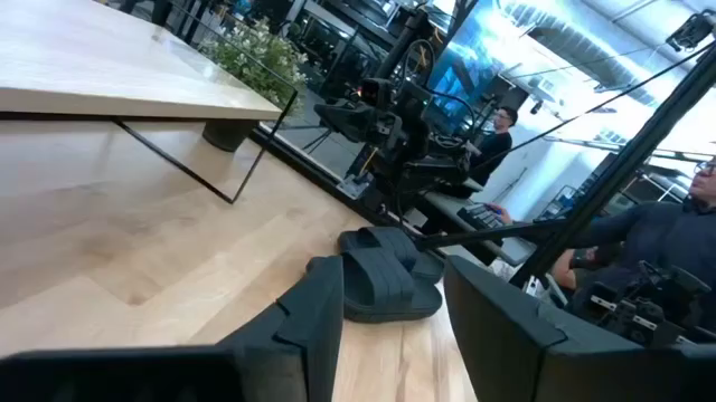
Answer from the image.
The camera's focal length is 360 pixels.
From the camera's point of view, which is nearer: the point at column 565, row 89 or the point at column 451, row 228?
Answer: The point at column 451, row 228
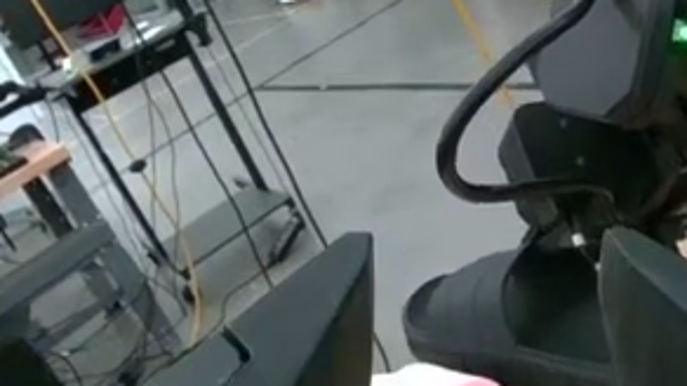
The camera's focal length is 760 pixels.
From the camera's point of view, which is nearer: the point at column 316, row 365 or the point at column 64, row 269?
Answer: The point at column 316, row 365
